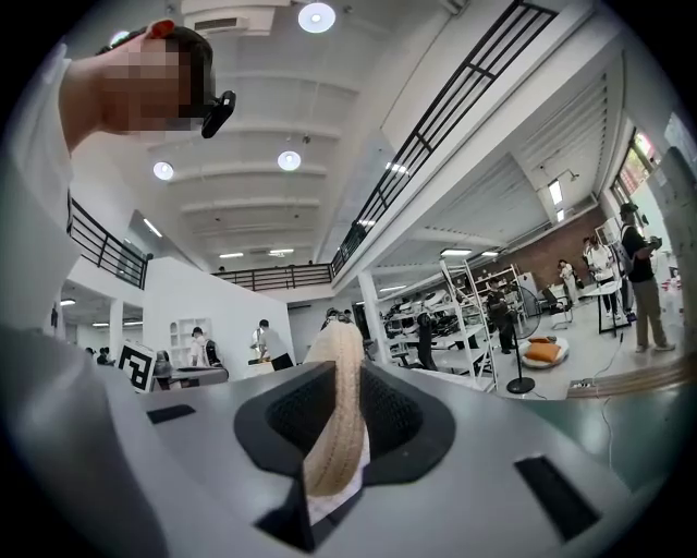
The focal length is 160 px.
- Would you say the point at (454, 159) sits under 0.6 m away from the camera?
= no
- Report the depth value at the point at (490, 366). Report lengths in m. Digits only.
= 2.18
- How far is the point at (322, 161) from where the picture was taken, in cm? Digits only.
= 435
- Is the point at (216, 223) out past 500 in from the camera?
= no
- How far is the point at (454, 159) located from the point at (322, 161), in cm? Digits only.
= 426
